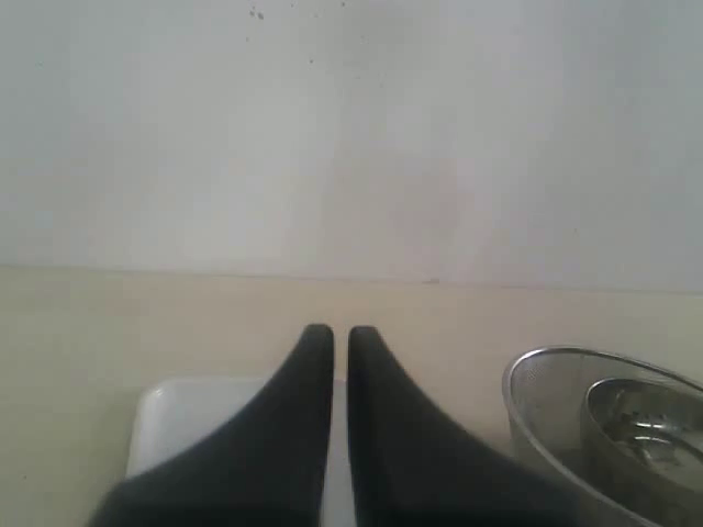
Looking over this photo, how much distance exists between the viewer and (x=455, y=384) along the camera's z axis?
0.568 m

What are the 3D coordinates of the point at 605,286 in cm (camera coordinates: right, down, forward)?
(41.6, 7.6, 88.2)

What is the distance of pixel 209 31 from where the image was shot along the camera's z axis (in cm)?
59.3

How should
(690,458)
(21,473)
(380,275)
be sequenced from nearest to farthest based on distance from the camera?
(21,473), (690,458), (380,275)

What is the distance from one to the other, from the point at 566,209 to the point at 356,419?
0.774m

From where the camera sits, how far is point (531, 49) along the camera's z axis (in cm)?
67.7

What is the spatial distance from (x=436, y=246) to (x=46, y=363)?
499 mm

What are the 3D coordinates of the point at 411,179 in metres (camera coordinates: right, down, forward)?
(0.083, -0.080, 0.720)

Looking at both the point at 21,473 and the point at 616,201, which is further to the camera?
the point at 616,201

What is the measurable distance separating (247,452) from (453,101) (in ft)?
2.188

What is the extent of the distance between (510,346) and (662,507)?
0.294m

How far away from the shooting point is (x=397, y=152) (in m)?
0.699

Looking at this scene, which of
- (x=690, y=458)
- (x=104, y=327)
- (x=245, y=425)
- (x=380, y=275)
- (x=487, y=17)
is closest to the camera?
(x=245, y=425)

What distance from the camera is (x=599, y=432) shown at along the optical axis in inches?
17.03

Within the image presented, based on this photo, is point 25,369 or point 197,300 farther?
point 197,300

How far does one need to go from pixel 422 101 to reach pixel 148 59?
321 millimetres

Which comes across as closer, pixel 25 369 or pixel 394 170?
pixel 25 369

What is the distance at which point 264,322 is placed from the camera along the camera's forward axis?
24.96 inches

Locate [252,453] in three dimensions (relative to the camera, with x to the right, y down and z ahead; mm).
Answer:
(-12, 26, 65)

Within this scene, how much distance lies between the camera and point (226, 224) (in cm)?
69.3

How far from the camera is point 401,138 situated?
2.272 feet

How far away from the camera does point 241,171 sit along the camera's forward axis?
2.185 feet

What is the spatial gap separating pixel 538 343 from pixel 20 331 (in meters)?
0.586
